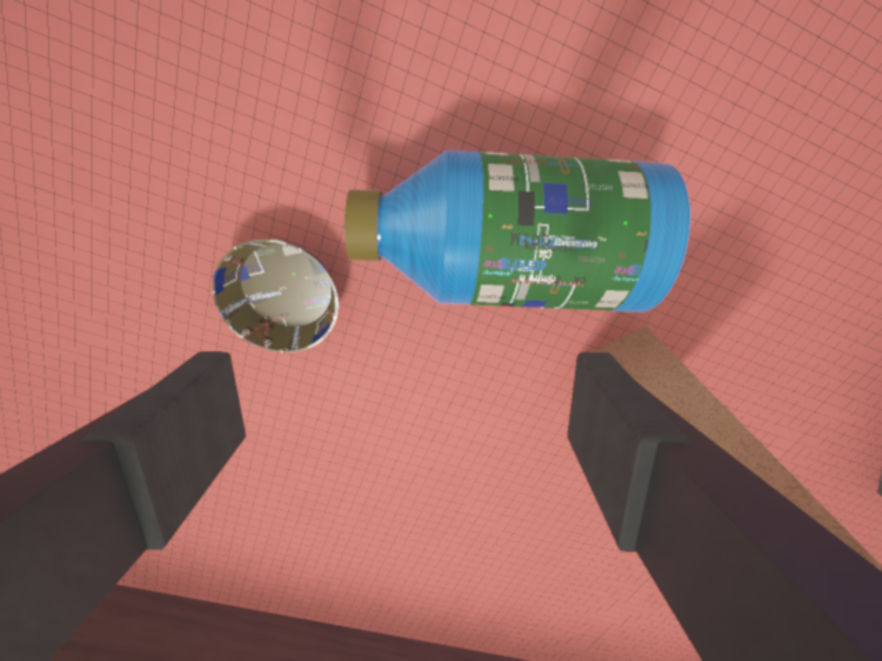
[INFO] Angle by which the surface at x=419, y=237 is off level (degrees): 37 degrees
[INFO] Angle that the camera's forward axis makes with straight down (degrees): 28 degrees
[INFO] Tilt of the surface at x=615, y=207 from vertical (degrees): 55 degrees
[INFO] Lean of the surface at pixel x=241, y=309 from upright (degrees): 22 degrees
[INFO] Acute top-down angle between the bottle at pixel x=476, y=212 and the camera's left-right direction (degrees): 3 degrees
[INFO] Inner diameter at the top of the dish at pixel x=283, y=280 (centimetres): 6 centimeters
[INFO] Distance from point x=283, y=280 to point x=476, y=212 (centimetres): 12 centimeters
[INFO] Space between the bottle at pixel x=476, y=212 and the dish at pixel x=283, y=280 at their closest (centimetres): 2 centimeters
